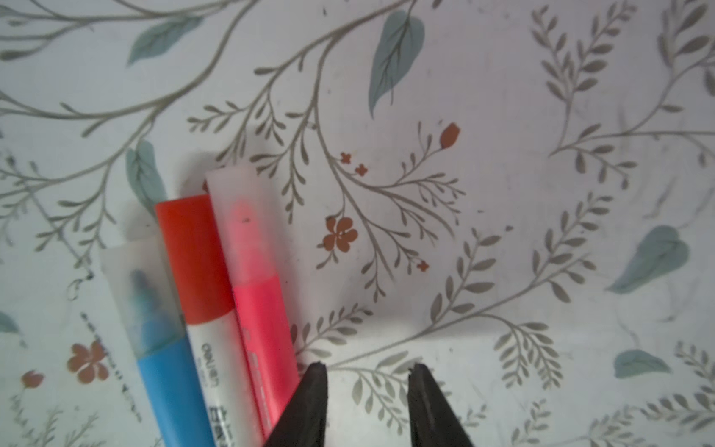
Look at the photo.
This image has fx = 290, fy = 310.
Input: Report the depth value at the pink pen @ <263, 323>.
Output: approx. 10cm
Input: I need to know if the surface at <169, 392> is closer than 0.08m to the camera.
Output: no
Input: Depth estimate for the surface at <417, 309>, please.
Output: approx. 11cm
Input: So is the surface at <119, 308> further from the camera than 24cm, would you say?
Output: no
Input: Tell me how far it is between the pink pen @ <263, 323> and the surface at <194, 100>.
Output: approx. 7cm
